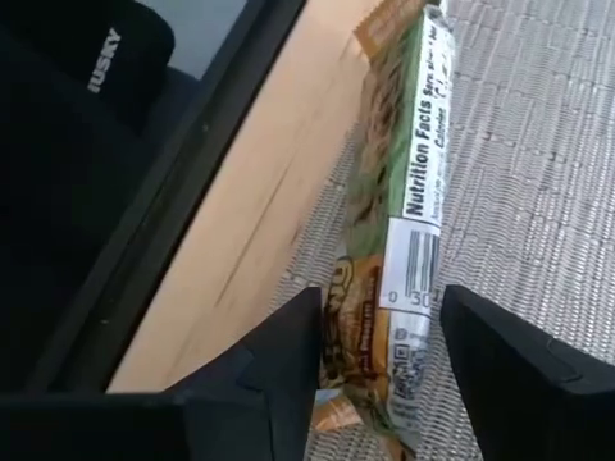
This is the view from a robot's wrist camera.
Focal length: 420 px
### How far off is the spot at pixel (455,195) from whoever took this picture (mm)? Format: JSON
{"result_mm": 128}

### If I'm looking through this camera, how far away is the spot at pixel (154,273) (mm)? Format: JSON
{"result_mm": 132}

### Tell me the distance from the viewpoint to the spot at pixel (317,161). (Unit: mm) Format: JSON
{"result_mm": 141}

### Tell me if the spot at pixel (314,151) is nearer to the camera than 60 millimetres. Format: JSON
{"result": false}

### How far does the spot at pixel (314,151) sit from the spot at pixel (203,211) (mm)? Format: JSON
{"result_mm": 42}

### Give the 3D distance separating the spot at pixel (543,58) and the spot at pixel (551,161). (Unit: mm) Format: JSON
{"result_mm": 44}

